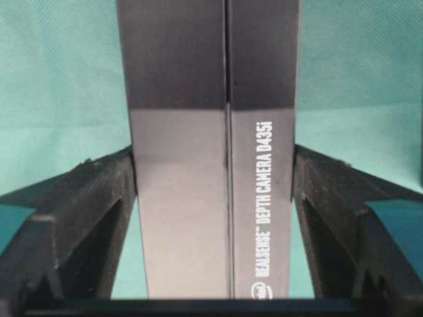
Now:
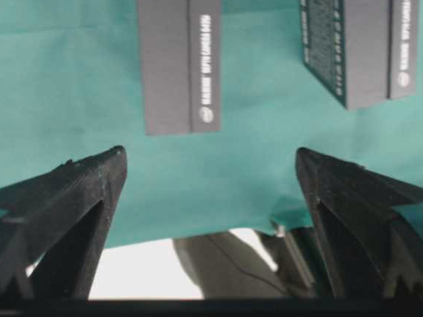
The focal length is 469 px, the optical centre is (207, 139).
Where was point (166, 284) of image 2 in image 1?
out of view
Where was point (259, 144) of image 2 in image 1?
hidden
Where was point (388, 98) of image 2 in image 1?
out of view
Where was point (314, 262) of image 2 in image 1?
out of view
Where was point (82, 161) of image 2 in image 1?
on the gripper
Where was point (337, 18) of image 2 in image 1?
out of view
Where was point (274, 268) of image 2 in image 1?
out of view
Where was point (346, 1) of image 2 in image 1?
out of view
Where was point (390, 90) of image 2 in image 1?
out of view
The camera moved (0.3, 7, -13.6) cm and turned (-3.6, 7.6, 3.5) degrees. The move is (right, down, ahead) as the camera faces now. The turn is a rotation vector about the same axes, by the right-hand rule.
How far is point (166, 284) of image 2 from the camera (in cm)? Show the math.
Same point in image 1: out of view, so can't triangulate
Depth ≈ 49.6 cm
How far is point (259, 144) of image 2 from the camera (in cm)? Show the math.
Same point in image 1: hidden, so can't triangulate
Depth ≈ 46.1 cm
